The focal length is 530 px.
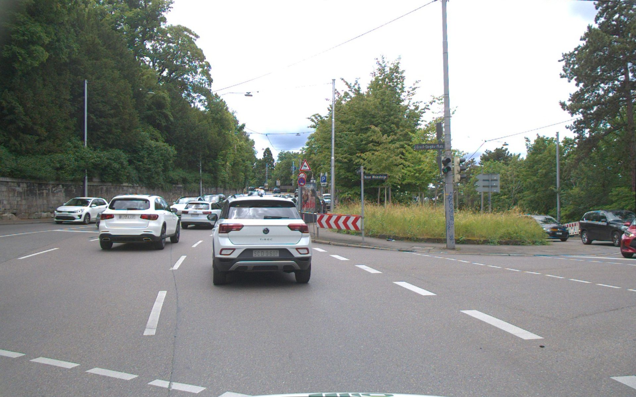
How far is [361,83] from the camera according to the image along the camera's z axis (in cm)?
3837

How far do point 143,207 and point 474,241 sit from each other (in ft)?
40.2

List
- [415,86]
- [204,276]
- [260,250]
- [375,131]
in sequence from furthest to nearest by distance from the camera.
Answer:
[415,86] → [375,131] → [204,276] → [260,250]

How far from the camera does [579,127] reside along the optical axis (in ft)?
134

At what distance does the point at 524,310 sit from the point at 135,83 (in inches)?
1807

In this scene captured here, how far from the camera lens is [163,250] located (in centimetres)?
1660

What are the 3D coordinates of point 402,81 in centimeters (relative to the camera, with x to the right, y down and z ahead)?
(596, -817, 4023)

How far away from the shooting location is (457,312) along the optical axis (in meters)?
7.24

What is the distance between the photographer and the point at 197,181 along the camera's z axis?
2392 inches

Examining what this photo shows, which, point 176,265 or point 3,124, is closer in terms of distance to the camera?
point 176,265

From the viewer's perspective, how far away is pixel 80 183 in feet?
117

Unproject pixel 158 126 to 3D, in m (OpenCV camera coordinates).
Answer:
(-17.92, -7.16, 58.11)

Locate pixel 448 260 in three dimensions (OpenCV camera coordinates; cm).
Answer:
(337, 168, 1435)

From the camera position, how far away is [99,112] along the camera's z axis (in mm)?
37713

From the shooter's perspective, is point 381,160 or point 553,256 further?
point 381,160

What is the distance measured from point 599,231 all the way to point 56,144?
32.9 meters

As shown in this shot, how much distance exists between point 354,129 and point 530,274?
2829 centimetres

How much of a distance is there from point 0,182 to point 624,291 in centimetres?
2944

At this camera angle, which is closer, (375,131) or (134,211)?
(134,211)

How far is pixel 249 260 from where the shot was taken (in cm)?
862

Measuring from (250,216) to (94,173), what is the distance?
31895 millimetres

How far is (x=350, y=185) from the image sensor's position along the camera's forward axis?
41.0 metres

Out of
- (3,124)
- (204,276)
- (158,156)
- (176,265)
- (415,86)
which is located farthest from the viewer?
(158,156)
